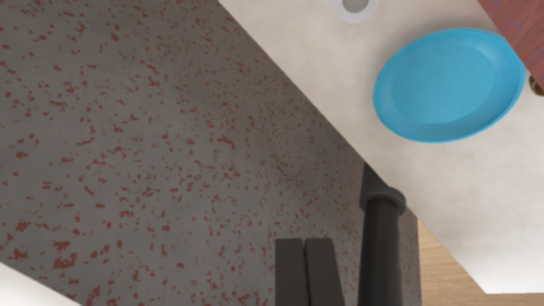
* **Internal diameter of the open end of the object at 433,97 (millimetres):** 163
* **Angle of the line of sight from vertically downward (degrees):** 47
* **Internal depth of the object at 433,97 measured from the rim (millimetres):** 16
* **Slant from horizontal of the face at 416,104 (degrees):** 0
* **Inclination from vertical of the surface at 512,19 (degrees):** 0
